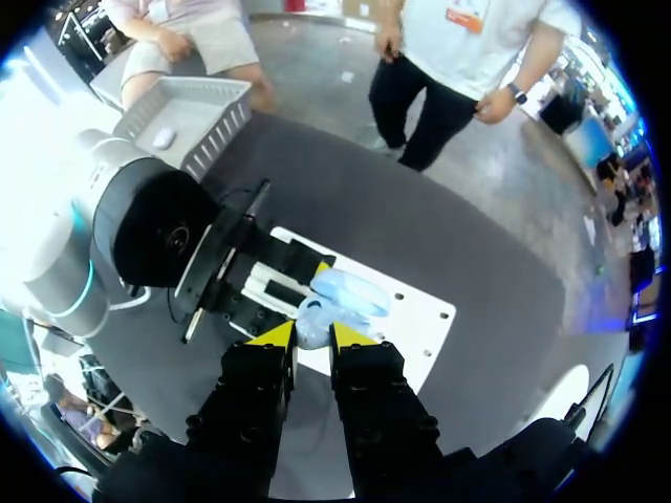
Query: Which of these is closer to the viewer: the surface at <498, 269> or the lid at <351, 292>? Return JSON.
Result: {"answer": "lid at <351, 292>"}
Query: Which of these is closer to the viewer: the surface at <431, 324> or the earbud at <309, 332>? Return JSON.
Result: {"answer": "earbud at <309, 332>"}
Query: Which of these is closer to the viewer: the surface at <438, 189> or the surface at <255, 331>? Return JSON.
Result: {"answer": "surface at <255, 331>"}
